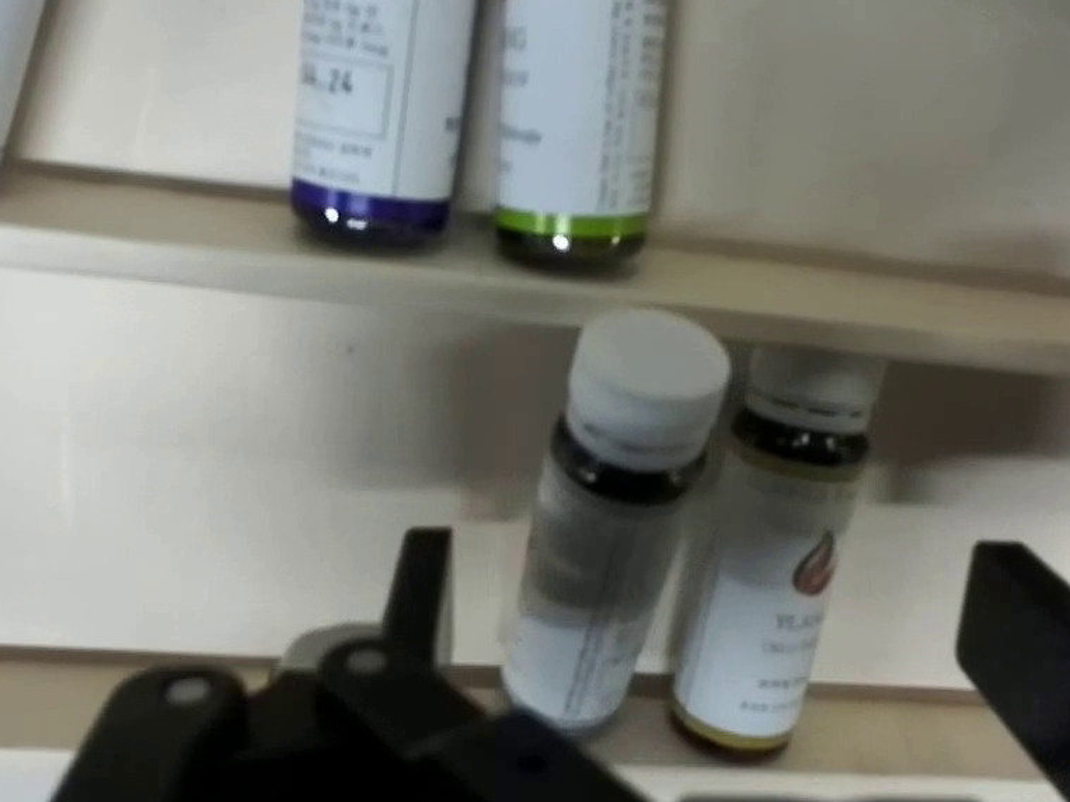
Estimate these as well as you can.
The text-labelled bottle seen at x=794, y=454 has a width of 1 inch.
